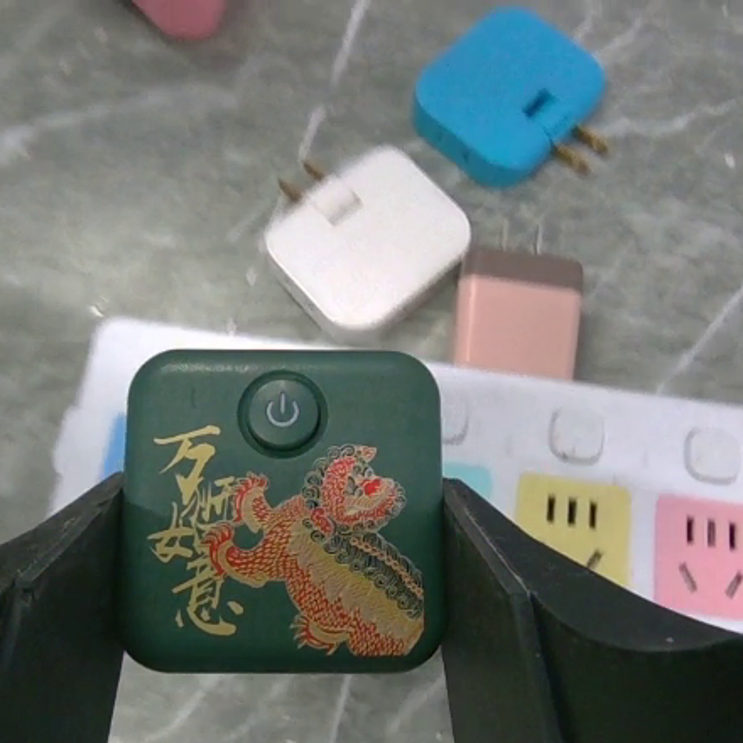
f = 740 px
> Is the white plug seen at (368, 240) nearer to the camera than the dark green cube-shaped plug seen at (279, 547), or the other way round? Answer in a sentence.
The dark green cube-shaped plug is the nearer one.
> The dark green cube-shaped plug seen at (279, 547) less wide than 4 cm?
No
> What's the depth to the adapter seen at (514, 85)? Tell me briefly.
Maybe 28.0 cm.
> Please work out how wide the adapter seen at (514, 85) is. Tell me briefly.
6.9 cm wide.
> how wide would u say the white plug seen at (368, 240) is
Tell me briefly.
The white plug seen at (368, 240): about 6.8 cm.
